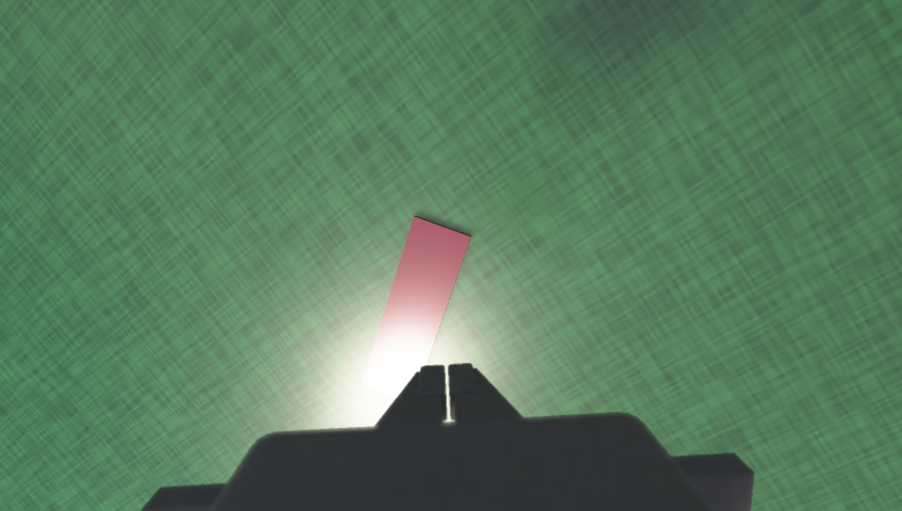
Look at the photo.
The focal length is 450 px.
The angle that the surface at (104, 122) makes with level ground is 0°.
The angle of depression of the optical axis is 75°.
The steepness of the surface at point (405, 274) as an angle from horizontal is 0°.
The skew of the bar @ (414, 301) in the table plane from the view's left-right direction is 72°.
